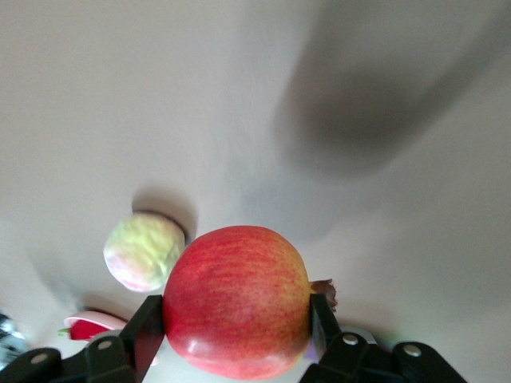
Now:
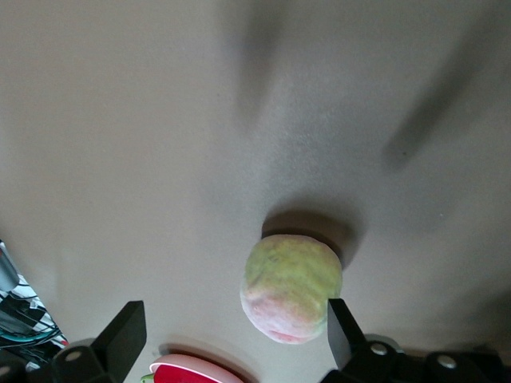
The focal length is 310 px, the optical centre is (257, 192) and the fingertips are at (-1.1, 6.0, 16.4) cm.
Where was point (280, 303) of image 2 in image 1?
[124, 260]
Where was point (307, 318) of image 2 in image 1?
[141, 271]
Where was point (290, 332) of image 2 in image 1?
[132, 281]
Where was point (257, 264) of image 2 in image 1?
[116, 232]
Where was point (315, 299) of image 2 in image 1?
[149, 258]
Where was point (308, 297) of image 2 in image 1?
[144, 257]
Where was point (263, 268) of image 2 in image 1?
[118, 235]
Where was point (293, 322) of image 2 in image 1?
[132, 273]
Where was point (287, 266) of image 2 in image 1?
[133, 235]
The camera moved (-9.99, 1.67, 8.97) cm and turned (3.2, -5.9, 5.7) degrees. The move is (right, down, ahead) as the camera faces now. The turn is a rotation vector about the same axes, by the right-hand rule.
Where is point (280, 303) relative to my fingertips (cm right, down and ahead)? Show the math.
In image 1: (124, 260)
Lens distortion: small
Without the rotation = (124, 260) rotated by (-3.2, 5.9, -5.7) degrees = (167, 287)
Parallax in x = 167 − 280 = -113 px
Pixels from centre = 167 − 257 = -90 px
Depth = (focal length × move right − pixels from centre × move ahead) ÷ parallax = (310 × (-9.99) − (-90) × 8.97) ÷ (-113) = (-3096.9 − (-807.3)) ÷ (-113) = -2289.6 ÷ (-113) = 20.3 cm
Right of the camera = (x − centre x) × depth ÷ focal length = (280 − 257) × 20.3 ÷ 310 = 1.5 cm
Down from the camera = (y − centre y) × depth ÷ focal length = (303 − 192) × 20.3 ÷ 310 = 7.3 cm
From the fingertips = (right, down, depth) − fingertips = (1.5, 7.3, 20.3) − (-1.1, 6.0, 16.4) = (2.6, 1.3, 3.9) cm
Between the fingers? no
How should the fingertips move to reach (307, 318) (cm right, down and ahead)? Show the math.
In image 1: (141, 271)
Lens distortion: small
Without the rotation = (141, 271) rotated by (-3.2, 5.9, -5.7) degrees = (184, 296)
Parallax in x = 184 − 307 = -123 px
Pixels from centre = 184 − 257 = -73 px
Depth = (focal length × move right − pixels from centre × move ahead) ÷ parallax = (310 × (-9.99) − (-73) × 8.97) ÷ (-123) = (-3096.9 − (-654.81)) ÷ (-123) = -2442.09 ÷ (-123) = 19.9 cm
Right of the camera = (x − centre x) × depth ÷ focal length = (307 − 257) × 19.9 ÷ 310 = 3.2 cm
Down from the camera = (y − centre y) × depth ÷ focal length = (318 − 192) × 19.9 ÷ 310 = 8.1 cm
From the fingertips = (right, down, depth) − fingertips = (3.2, 8.1, 19.9) − (-1.1, 6.0, 16.4) = (4.3, 2.1, 3.5) cm
Between the fingers? no
